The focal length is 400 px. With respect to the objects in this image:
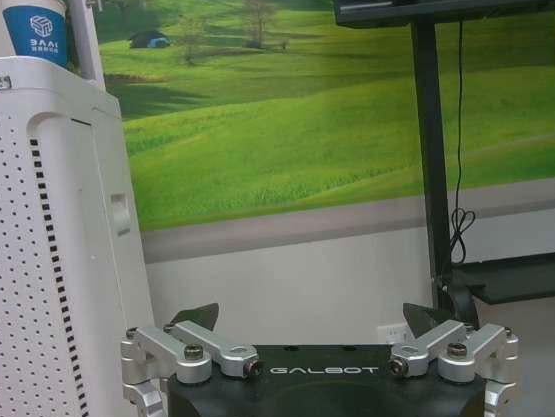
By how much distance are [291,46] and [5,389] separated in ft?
2.89

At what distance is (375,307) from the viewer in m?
1.05

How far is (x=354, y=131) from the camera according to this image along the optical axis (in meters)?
1.00

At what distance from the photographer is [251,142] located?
39.38 inches

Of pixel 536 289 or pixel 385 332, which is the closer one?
pixel 536 289

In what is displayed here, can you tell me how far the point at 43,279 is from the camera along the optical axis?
1.729 feet

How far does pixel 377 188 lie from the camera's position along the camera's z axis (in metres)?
1.02

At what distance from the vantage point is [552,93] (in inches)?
39.81

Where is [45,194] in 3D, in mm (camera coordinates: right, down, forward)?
(-308, -18, 533)

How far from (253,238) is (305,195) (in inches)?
6.83

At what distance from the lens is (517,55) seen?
100.0cm

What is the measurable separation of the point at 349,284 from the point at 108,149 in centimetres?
66.8

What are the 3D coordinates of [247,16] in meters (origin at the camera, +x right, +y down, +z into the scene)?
(-0.073, -0.467, 0.974)

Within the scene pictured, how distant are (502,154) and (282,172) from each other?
1.914 ft

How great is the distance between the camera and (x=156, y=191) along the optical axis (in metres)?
1.00

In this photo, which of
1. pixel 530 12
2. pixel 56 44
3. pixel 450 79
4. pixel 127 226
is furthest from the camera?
pixel 450 79

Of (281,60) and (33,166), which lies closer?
(33,166)

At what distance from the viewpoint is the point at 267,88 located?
99.0cm

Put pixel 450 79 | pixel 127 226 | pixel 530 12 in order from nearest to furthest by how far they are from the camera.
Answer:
pixel 127 226, pixel 530 12, pixel 450 79

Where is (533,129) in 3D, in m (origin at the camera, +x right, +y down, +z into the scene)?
(0.675, -0.209, 1.018)

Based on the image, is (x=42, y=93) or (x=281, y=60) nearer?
(x=42, y=93)

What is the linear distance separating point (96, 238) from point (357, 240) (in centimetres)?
64.7
